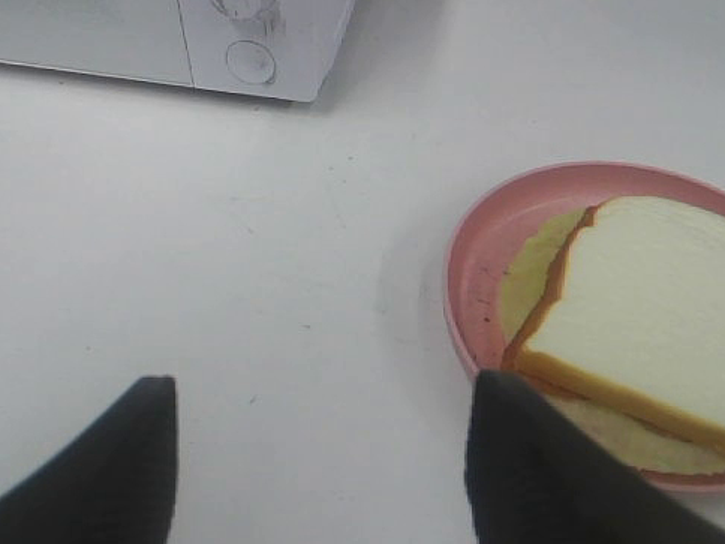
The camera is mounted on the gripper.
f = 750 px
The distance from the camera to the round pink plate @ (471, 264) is 0.450 m.
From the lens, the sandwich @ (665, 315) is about 0.379 m away.
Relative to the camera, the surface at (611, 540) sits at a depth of 0.076 m.
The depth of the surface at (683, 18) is 0.637 m.
